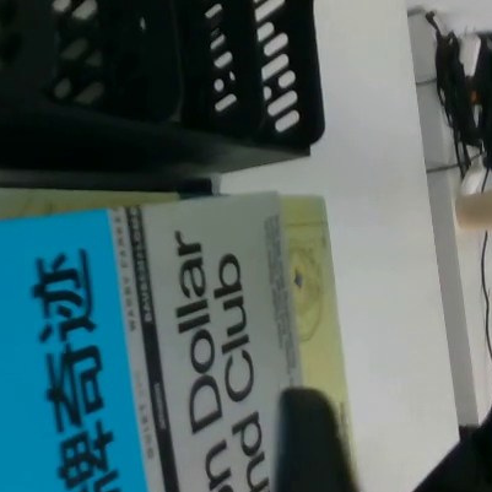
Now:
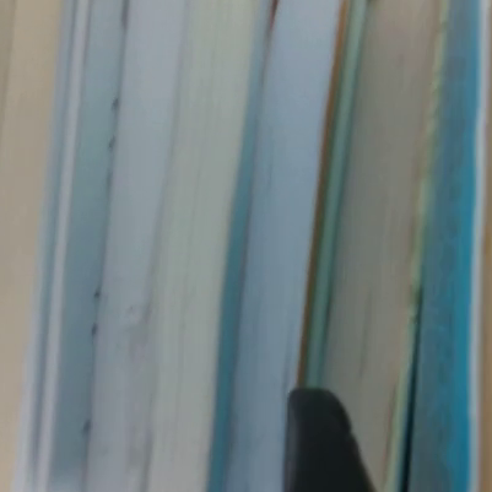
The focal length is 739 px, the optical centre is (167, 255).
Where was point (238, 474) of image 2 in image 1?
out of view
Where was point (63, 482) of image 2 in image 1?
out of view
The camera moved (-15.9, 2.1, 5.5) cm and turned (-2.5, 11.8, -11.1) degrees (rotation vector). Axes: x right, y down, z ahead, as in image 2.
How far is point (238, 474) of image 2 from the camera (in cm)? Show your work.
In image 1: out of view, so can't triangulate
Estimated depth ≈ 15.3 cm
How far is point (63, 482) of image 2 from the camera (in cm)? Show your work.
In image 1: out of view, so can't triangulate
Estimated depth ≈ 15.9 cm
